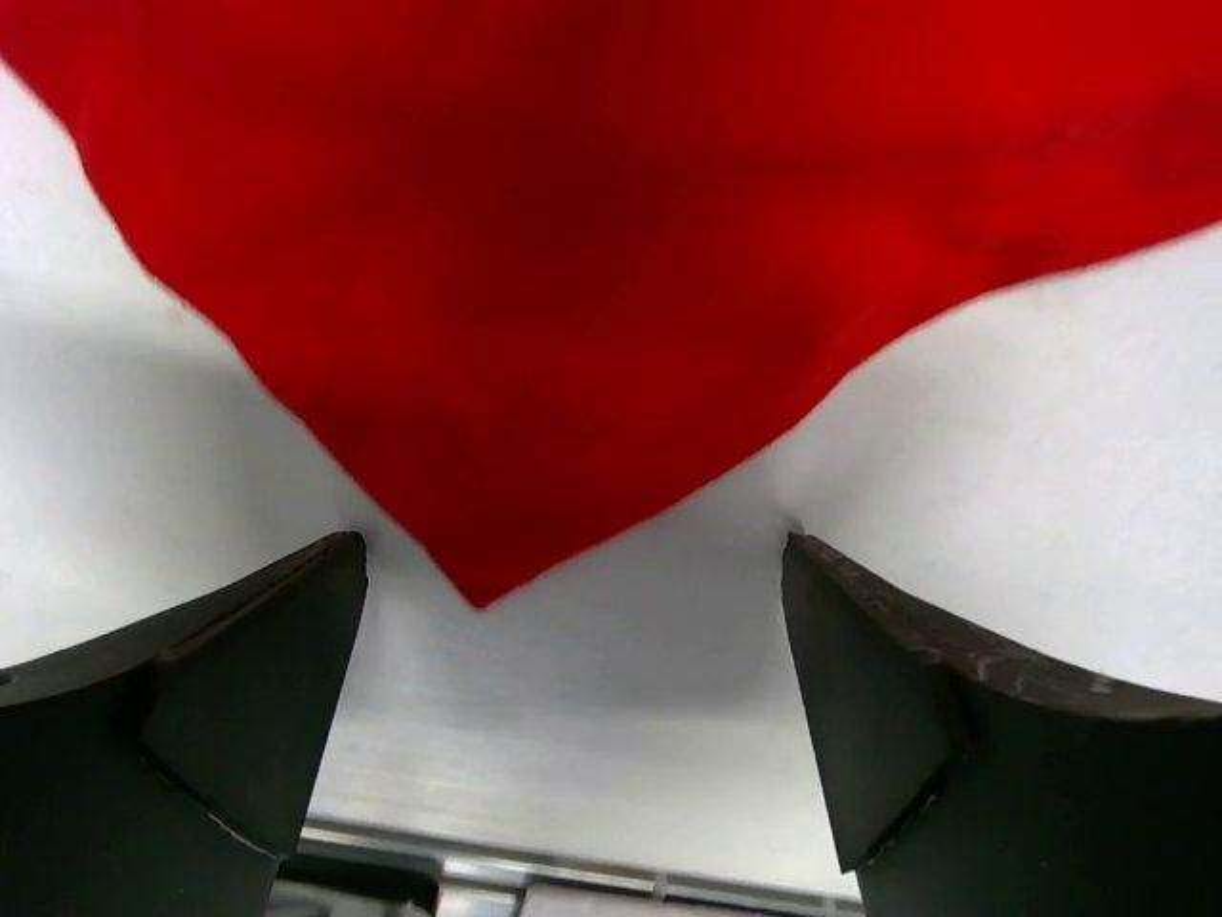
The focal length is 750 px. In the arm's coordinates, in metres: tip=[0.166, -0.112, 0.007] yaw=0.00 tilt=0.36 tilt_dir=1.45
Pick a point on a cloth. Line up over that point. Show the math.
Cloth: at (548, 253)
Spot straight below the gripper: (569, 550)
Offset right in the picture ≈ -0.002 m
Offset up in the picture ≈ 0.059 m
Picture right, in the arm's axes = (cos(yaw), sin(yaw)) = (cos(0.00), sin(0.00)) = (1.000, 0.000)
Picture up, in the arm's axes = (-sin(yaw), cos(yaw)) = (0.000, 1.000)
Move = offset right × picture right + offset up × picture up = -0.002 × (1.000, 0.000) + 0.059 × (0.000, 1.000) = (-0.002, 0.059) m
Goal = tip + move = (0.166, -0.112) + (-0.002, 0.059) = (0.164, -0.053) m
Distance to move = √((-0.002)² + 0.059²) = 0.059 m
Lined up before the move (within 0.02 m)? 0.059 ≥ 0.02, so no
